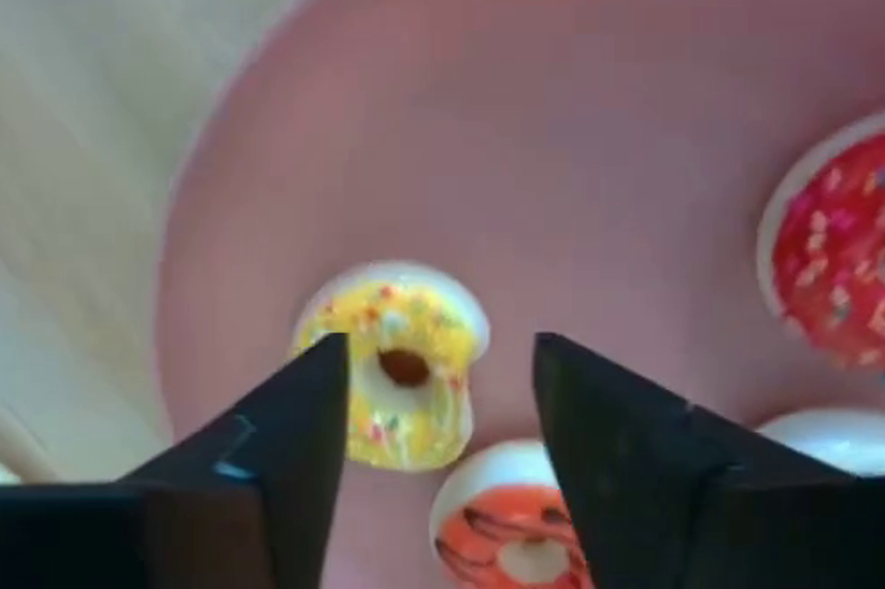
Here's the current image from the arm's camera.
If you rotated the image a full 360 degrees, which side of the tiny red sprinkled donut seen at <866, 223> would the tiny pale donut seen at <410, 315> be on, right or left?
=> left
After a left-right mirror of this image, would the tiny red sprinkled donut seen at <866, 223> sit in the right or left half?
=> left
